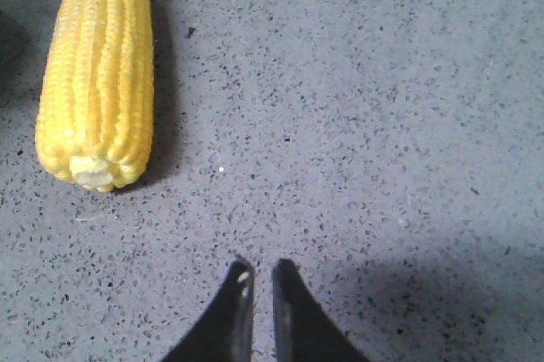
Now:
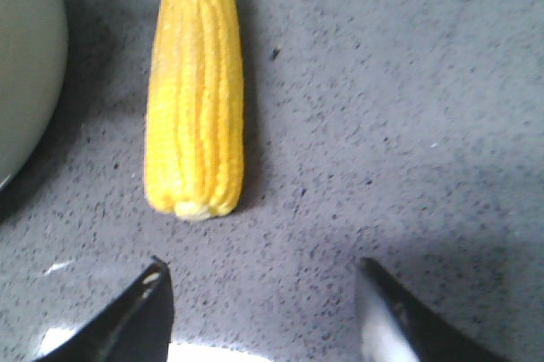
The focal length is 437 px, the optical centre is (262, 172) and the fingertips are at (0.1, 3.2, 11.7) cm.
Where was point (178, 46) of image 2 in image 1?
[79, 7]
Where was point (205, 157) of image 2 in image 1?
[102, 105]
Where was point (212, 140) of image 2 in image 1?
[110, 90]
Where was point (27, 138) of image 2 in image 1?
out of view
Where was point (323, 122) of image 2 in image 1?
[240, 87]
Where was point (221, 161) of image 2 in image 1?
[121, 111]
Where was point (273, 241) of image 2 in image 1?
[188, 209]
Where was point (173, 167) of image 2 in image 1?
[64, 116]
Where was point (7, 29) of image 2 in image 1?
out of view
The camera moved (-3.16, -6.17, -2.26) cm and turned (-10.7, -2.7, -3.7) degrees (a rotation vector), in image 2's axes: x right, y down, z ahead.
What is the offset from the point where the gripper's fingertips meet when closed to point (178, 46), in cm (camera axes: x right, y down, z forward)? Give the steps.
Same point in image 1: (79, 7)
Lens distortion: small
Without the rotation = (79, 7) rotated by (10.7, 2.7, 3.7) degrees = (101, -102)
Shift in y = -102 - 46 = -148 px
Pixels from centre = -102 - 172 = -274 px
Depth = (focal length * move down - pixels from centre * move ahead) / shift = (437 * (-6.17) - (-274) * (-2.26)) / (-148) = (-2696.29 - 619.24) / (-148) = -3315.53 / (-148) = 22.4 cm
Right of the camera = (x - centre x) * depth / focal length = (178 - 262) * 22.4 / 437 = -4.3 cm
Down from the camera = (y - centre y) * depth / focal length = (46 - 172) * 22.4 / 437 = -6.5 cm
Offset = (right, down, depth) - fingertips = (-4.3, -6.5, 22.4) - (0.1, 3.2, 11.7) = (-4.4, -9.7, 10.7) cm
Is that point where the fingertips would close? no
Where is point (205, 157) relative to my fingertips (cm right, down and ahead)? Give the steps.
Same point in image 1: (102, 105)
Lens distortion: small
Without the rotation = (102, 105) rotated by (10.7, 2.7, 3.7) degrees = (125, 10)
Shift in y = 10 - 157 = -147 px
Pixels from centre = 10 - 172 = -162 px
Depth = (focal length * move down - pixels from centre * move ahead) / shift = (437 * (-6.17) - (-162) * (-2.26)) / (-147) = (-2696.29 - 366.12) / (-147) = -3062.41 / (-147) = 20.8 cm
Right of the camera = (x - centre x) * depth / focal length = (205 - 262) * 20.8 / 437 = -2.7 cm
Down from the camera = (y - centre y) * depth / focal length = (157 - 172) * 20.8 / 437 = -0.7 cm
Offset = (right, down, depth) - fingertips = (-2.7, -0.7, 20.8) - (0.1, 3.2, 11.7) = (-2.8, -3.9, 9.1) cm
Is that point where the fingertips would close? no
